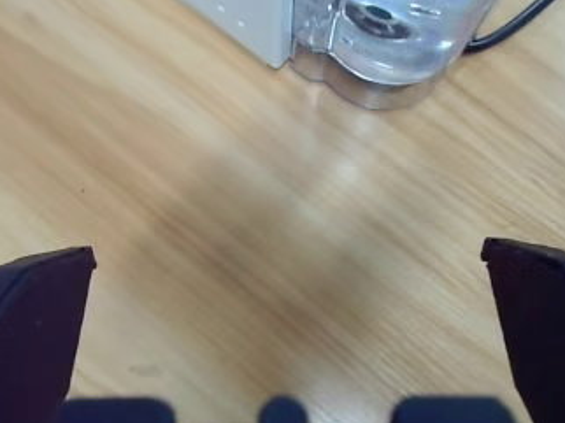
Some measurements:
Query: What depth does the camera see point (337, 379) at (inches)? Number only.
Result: 9.1
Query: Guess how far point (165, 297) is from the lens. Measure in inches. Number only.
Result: 9.5
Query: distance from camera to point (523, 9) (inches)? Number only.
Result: 11.1
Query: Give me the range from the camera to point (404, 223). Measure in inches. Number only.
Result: 9.9
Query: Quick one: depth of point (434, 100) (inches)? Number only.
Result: 10.6
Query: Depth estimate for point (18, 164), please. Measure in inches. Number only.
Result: 10.1
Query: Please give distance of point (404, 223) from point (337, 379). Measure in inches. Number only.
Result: 3.2
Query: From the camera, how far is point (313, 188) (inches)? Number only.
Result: 10.1
